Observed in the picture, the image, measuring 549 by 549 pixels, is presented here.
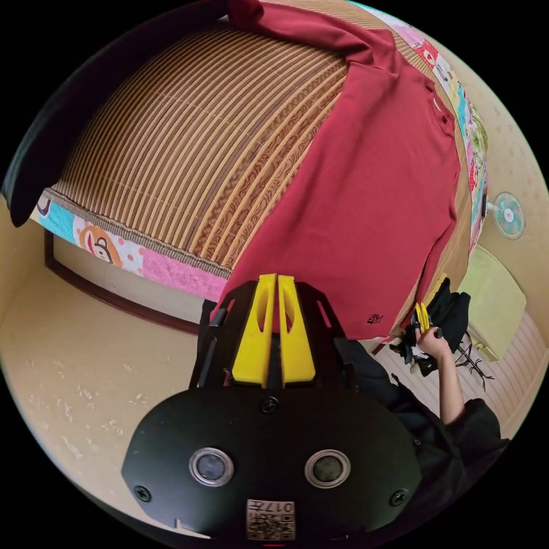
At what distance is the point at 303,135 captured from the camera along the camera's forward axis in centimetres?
13.7

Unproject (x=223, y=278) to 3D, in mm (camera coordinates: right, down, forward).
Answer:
(-70, -2, 210)

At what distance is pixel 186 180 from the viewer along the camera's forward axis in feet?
0.449

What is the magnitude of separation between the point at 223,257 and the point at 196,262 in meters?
0.036

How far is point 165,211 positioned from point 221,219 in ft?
0.221

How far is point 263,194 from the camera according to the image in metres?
0.165

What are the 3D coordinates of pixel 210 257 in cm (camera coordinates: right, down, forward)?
(-8.1, -2.8, 18.9)

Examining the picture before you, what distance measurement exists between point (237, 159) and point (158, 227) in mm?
117

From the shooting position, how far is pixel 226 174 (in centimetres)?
14.5

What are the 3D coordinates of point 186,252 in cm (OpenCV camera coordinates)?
(-10.8, -3.3, 17.6)

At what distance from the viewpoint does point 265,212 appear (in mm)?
176

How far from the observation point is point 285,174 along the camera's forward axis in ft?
0.521

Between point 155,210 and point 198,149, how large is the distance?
3.22 inches

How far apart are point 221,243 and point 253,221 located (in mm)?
46

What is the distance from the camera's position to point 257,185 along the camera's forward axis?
0.521ft

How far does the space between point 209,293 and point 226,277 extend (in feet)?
0.137

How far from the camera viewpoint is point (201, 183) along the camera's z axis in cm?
14.3

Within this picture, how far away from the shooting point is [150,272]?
0.182 metres
